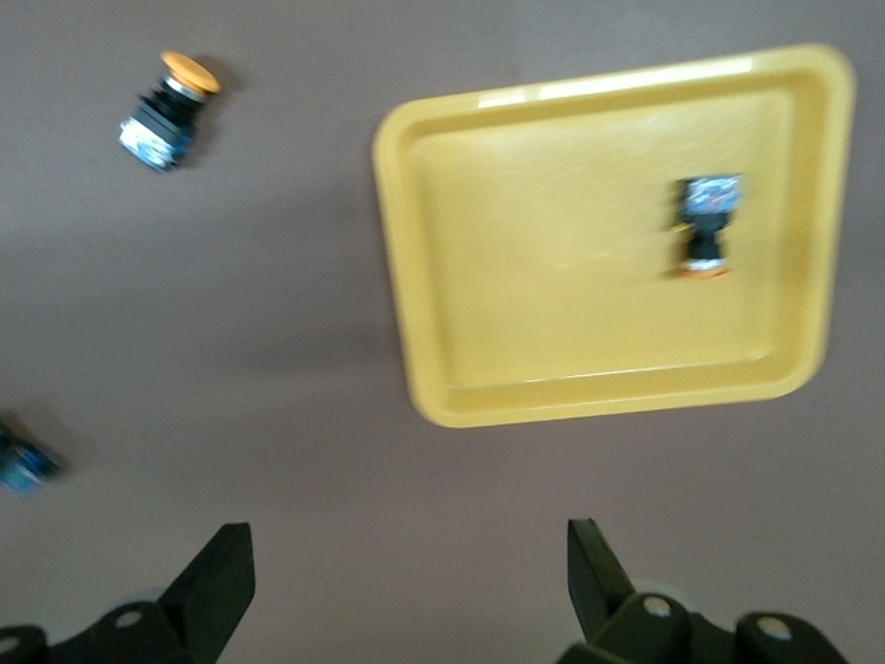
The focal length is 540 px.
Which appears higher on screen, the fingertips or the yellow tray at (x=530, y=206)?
The yellow tray at (x=530, y=206).
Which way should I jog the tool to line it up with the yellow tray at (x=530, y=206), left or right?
Right.
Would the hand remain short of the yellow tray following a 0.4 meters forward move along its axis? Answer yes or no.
No.
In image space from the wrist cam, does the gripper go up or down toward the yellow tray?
Up.
